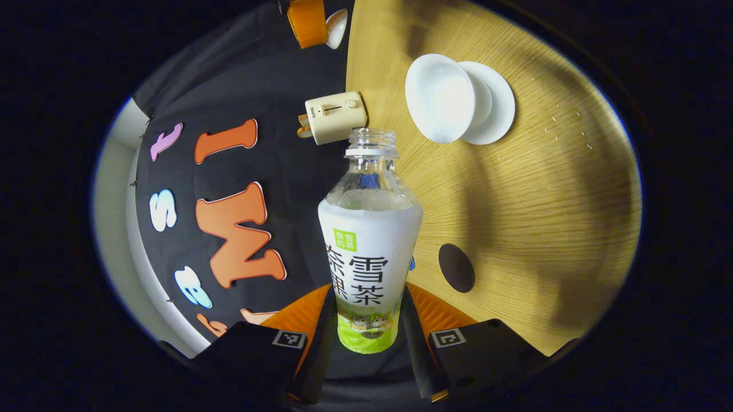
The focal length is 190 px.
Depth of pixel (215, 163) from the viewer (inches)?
Maybe 18.3 inches.
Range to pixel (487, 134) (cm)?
Somewhere near 11.5 centimetres.
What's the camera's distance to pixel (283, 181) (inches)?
21.4 inches or so.
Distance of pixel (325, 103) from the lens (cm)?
40.0 centimetres or so.
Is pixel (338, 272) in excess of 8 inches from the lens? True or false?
False
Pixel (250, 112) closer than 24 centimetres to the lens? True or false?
False
